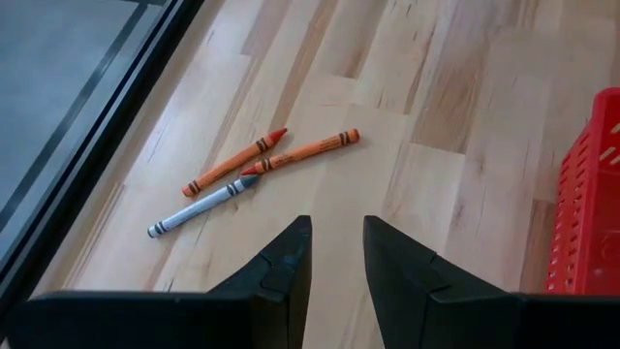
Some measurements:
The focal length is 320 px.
Prompt: Moving the crayon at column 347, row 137 horizontally to reach the red basket at column 584, row 261: right or left?
Response: Right

Prompt: Would a 20 cm advance along the gripper axis leave the fingertips short of the level of the crayon?
Response: No

Prompt: To get the crayon over to the red basket at column 584, row 261, would it have to move closer to the camera or farther from the camera?
Response: Closer

Prompt: Which direction in the image, down or up, should the crayon be moved toward the red basket at column 584, row 261?
Response: Down

